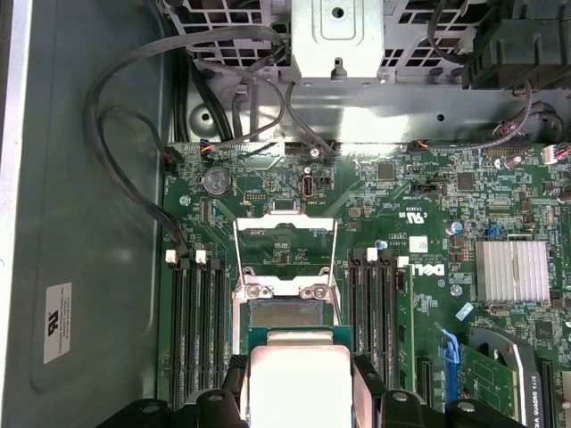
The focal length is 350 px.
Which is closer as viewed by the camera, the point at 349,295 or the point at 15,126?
the point at 15,126

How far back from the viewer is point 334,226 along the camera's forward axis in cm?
23.5

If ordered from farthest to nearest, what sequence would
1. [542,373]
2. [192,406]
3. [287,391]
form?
[542,373]
[287,391]
[192,406]

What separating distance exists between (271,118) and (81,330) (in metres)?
0.194

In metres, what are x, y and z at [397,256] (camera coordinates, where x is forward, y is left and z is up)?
(0.247, -0.078, -0.027)

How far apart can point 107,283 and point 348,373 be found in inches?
5.13

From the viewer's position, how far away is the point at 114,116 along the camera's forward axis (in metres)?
0.191

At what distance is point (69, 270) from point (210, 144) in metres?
0.127

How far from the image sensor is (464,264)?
0.251 m

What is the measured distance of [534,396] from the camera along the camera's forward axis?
0.176 meters

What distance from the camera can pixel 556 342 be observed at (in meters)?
0.245

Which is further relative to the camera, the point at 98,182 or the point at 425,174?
the point at 425,174

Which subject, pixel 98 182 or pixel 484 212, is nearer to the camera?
pixel 98 182

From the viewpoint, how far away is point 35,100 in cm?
12.9

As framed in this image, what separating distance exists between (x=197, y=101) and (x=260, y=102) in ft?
0.166

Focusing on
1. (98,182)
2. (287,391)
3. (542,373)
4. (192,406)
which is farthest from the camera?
(542,373)

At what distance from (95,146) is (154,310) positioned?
12.9cm

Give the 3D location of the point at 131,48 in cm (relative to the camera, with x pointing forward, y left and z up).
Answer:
(21.1, 9.3, 10.3)

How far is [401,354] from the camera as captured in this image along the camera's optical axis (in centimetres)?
23.1

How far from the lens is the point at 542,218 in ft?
0.830

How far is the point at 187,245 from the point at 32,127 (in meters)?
0.137

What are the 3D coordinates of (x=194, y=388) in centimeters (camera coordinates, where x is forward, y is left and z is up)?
(24.3, 6.4, -11.8)

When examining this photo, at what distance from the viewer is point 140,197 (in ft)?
0.606
